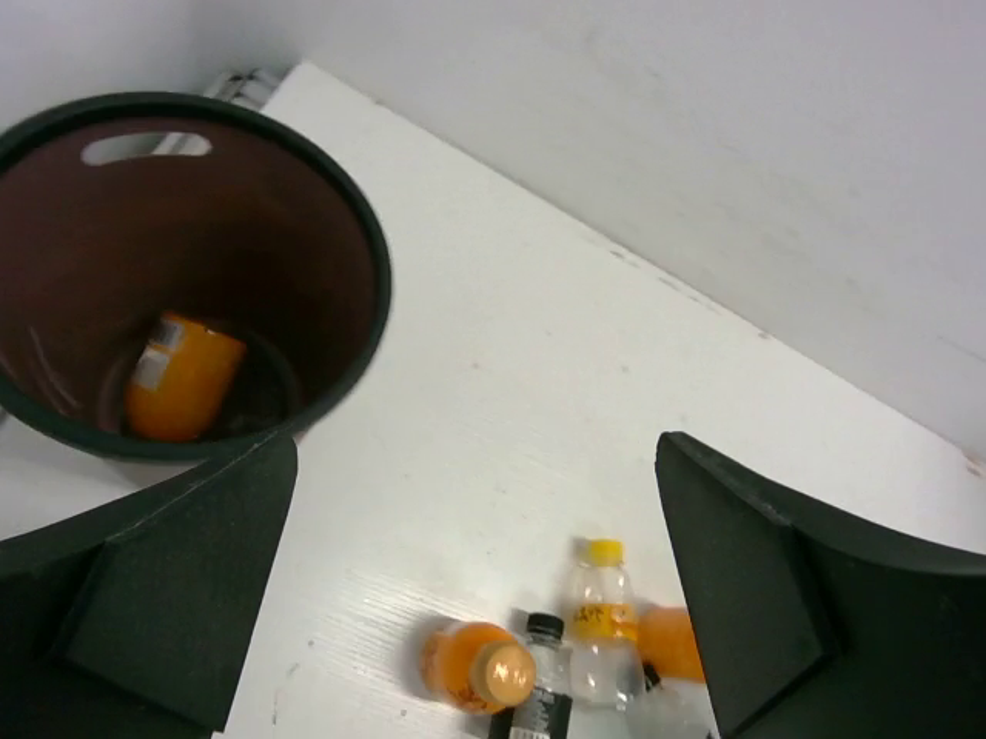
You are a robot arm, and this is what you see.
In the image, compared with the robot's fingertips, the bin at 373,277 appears higher.
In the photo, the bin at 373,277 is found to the left of the gripper.
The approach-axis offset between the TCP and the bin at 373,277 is 0.163 m.
